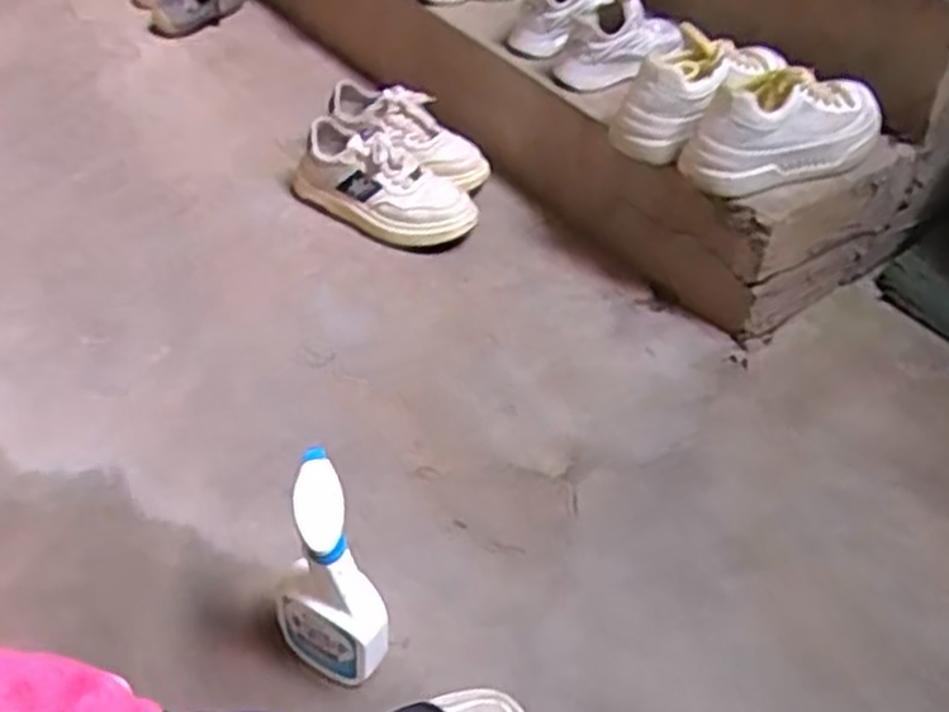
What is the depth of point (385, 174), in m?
1.20
